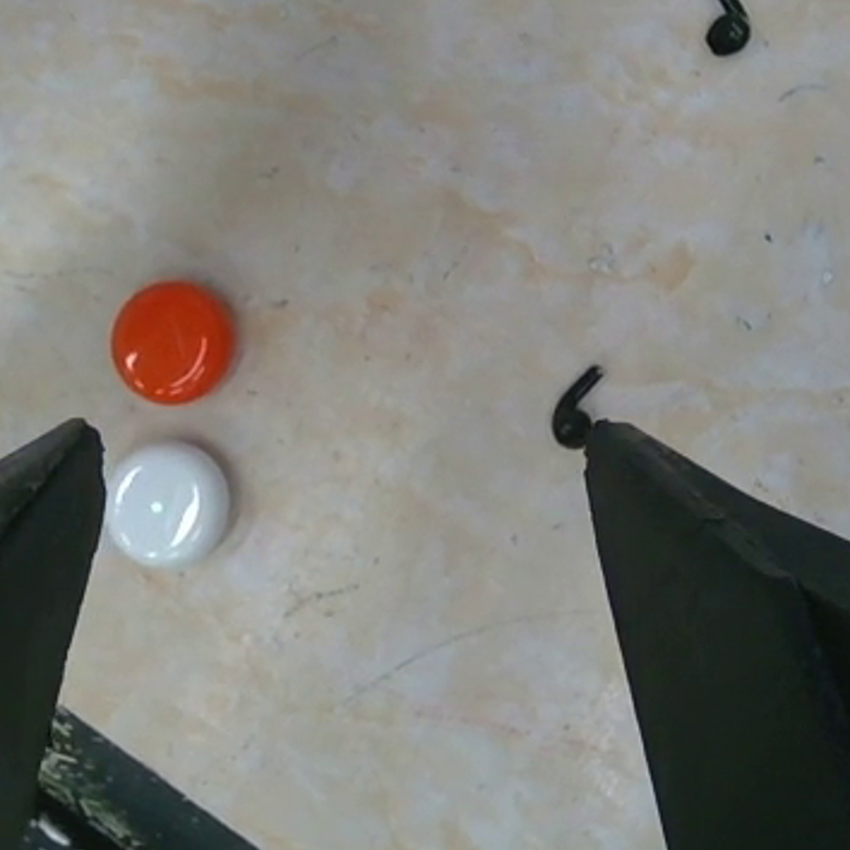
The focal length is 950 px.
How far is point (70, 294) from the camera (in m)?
0.395
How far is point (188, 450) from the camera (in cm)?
36.6
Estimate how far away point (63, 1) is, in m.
0.407
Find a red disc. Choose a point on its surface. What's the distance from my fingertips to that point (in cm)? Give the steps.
Where the fingertips would meet: at (350, 436), depth ≈ 14.9 cm
Red disc: at (174, 330), depth ≈ 36.5 cm
Forward = object depth - fingertip depth = 36.5 - 14.9 = 21.6 cm
Right of the fingertips ≈ -7.4 cm
Down from the fingertips ≈ -1.2 cm
Total distance = sqrt(forward^2 + right^2 + down^2) = sqrt(21.6^2 + (-7.4)^2 + (-1.2)^2) = 22.9 cm
